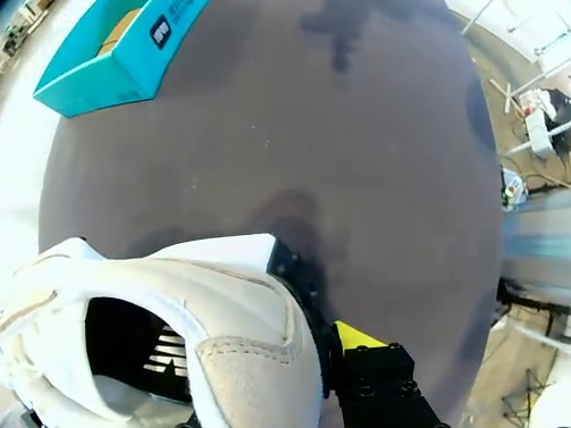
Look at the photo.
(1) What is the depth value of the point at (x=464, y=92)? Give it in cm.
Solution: ~34.1cm
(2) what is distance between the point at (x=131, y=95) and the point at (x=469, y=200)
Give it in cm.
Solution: ~61.3cm
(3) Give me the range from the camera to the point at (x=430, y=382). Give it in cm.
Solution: ~28.4cm
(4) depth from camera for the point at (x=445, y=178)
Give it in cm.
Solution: ~32.1cm
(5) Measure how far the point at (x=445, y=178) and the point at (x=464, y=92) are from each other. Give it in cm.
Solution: ~22.3cm
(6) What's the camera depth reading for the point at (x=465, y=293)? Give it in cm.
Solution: ~30.0cm
